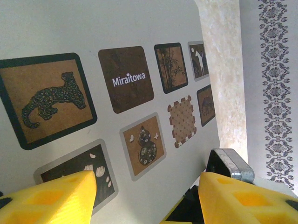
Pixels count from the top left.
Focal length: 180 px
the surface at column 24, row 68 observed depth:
8.0 cm
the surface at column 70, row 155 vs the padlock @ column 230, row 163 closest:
The surface at column 70, row 155
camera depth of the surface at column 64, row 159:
9.1 cm
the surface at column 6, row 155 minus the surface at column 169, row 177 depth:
-7.8 cm
